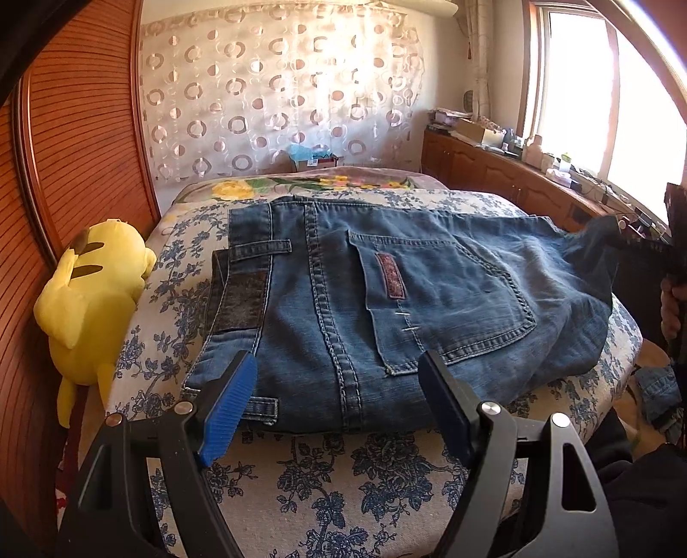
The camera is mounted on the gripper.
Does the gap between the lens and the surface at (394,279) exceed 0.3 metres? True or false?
false
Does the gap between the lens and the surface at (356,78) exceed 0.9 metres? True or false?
true
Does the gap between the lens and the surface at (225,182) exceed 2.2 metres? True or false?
false
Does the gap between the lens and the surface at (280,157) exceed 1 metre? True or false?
true
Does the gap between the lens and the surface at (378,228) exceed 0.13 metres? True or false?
true
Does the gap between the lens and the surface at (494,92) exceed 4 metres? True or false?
false
